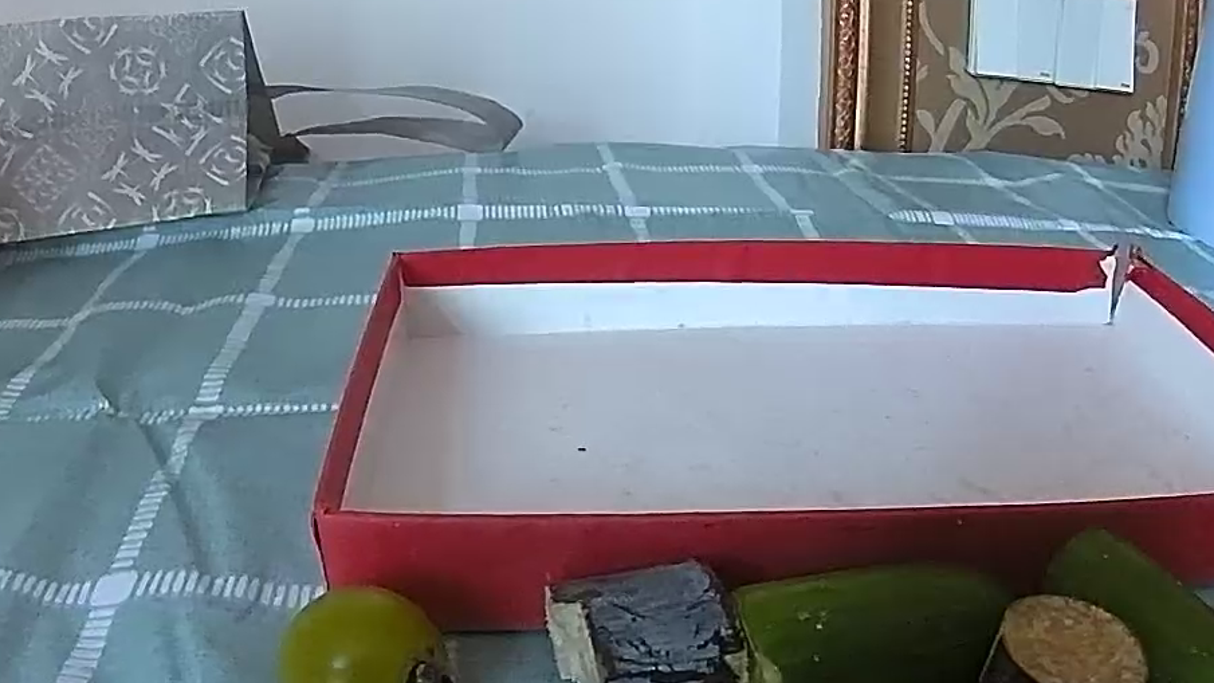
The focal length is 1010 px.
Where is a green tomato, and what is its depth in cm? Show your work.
Location: (362, 666)
Edges: (278, 672), (451, 665)
Span in pixels = √((451 - 278)² + (672 - 665)²) = 173 px
Physical span ≈ 3.5 cm
Distance from the camera = focal length × physical span / span in pixels = 1010 × 3.5 / 173 = 20.4 cm
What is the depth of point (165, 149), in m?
0.524
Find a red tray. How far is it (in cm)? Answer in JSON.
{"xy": [843, 532], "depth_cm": 21.3}
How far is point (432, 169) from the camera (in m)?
0.620
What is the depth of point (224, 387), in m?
0.362
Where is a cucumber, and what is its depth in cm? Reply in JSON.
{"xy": [876, 632], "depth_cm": 19.0}
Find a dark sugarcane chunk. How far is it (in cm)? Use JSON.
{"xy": [648, 646], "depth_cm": 19.3}
